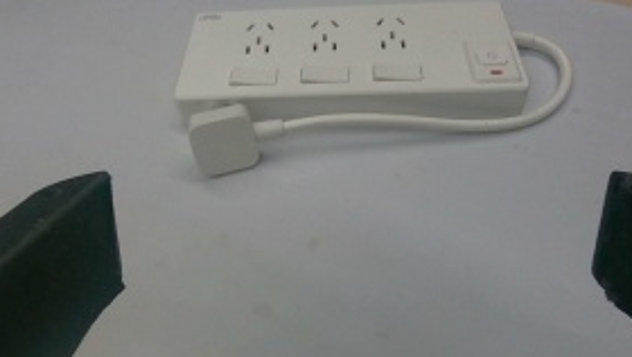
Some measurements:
What is the depth value of the surface at x=513, y=249? Answer: 250 millimetres
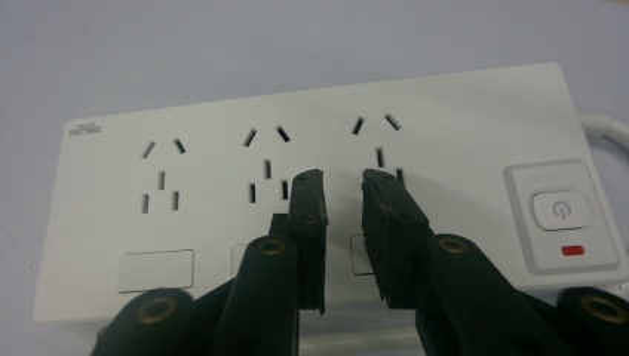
What is the depth value of the surface at x=232, y=212? Answer: 123 millimetres
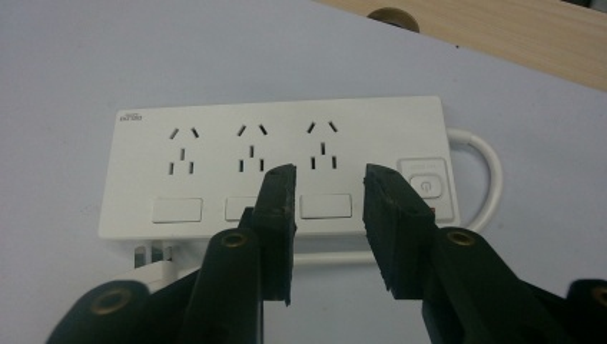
What is the depth value of the surface at x=584, y=224? Answer: 192 millimetres
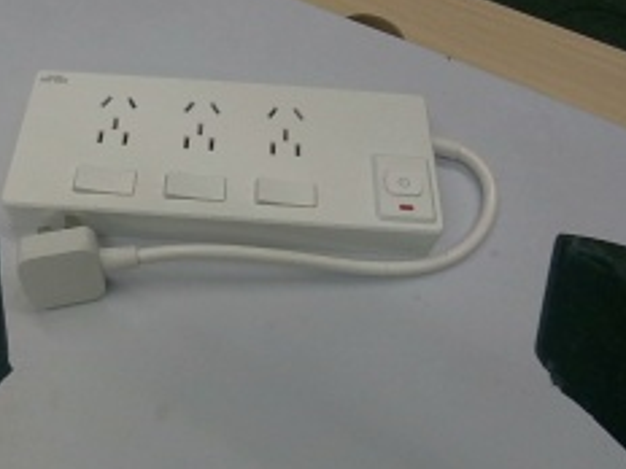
What is the depth value of the surface at x=138, y=203? Answer: 269 millimetres
